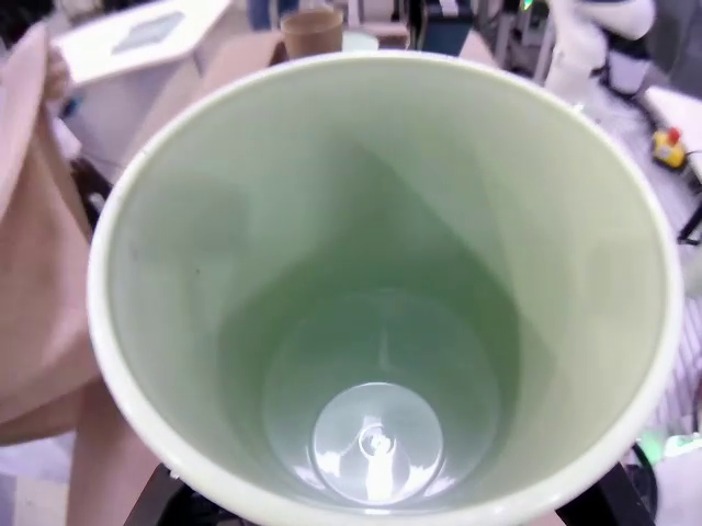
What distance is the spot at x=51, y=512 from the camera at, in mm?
418 millimeters.
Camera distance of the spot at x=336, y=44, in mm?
491 millimeters.
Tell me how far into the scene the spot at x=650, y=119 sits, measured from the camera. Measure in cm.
81.3 centimeters.
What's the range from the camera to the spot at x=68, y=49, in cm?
106.2 centimeters.
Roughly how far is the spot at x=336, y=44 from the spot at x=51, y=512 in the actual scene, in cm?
84.4 centimeters.
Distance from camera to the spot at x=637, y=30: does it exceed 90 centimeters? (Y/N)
N.
